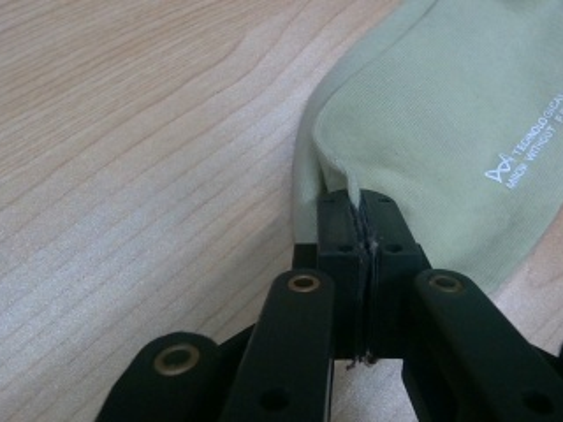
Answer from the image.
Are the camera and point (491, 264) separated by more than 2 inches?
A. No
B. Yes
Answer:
B.
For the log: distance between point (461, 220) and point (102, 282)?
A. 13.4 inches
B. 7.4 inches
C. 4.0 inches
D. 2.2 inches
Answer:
C.
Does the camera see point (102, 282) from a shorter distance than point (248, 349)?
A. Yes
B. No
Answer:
B.
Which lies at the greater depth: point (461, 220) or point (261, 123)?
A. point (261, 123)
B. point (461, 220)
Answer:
A.
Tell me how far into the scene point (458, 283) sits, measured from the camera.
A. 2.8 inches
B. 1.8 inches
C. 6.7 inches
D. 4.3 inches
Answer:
A.
